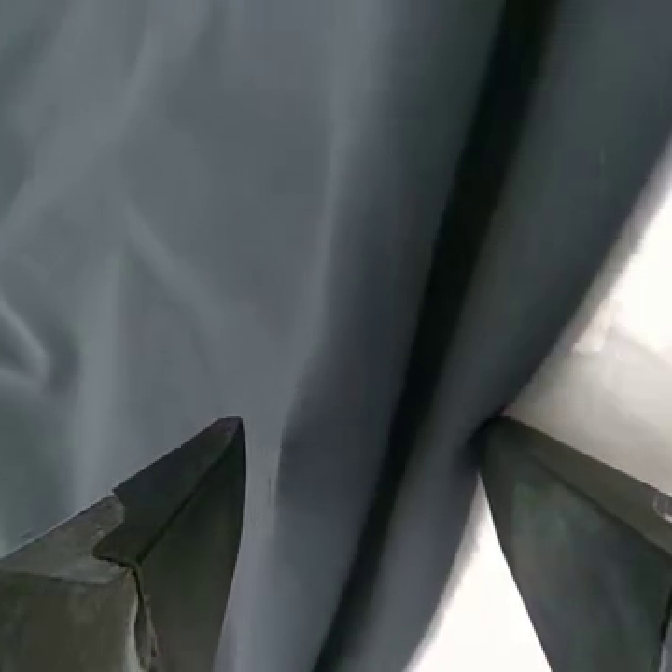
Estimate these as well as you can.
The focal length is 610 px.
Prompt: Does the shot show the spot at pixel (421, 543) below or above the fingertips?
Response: below

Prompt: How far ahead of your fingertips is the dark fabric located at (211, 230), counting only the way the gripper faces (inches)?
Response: 2.0 in

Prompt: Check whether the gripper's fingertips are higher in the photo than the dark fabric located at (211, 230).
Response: no

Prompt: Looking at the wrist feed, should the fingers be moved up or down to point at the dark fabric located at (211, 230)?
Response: up

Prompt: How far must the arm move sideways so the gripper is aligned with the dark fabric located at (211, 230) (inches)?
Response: left: 1.3 in

